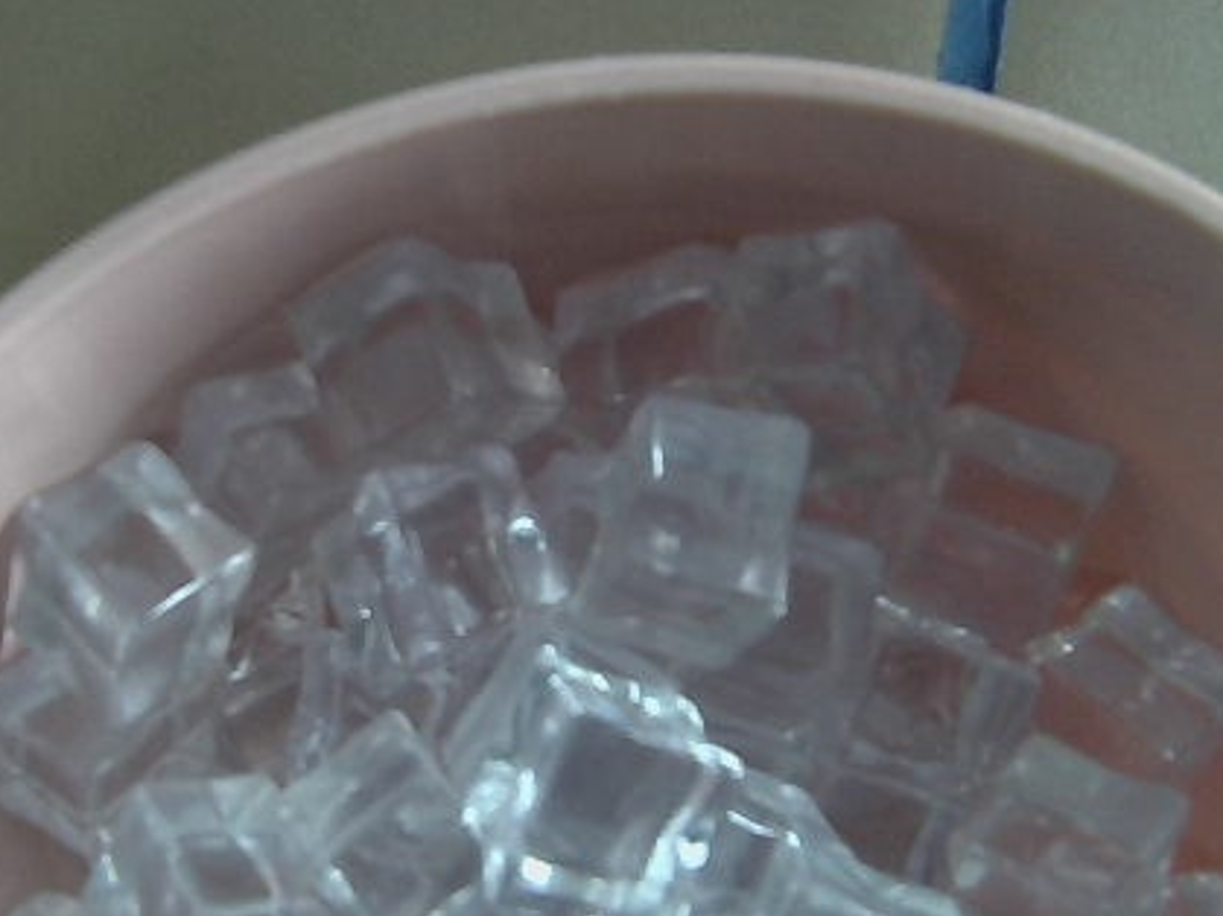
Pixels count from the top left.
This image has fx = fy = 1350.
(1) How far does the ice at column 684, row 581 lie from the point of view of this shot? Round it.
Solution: around 15 cm
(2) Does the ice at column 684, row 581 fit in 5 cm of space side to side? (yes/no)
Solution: yes
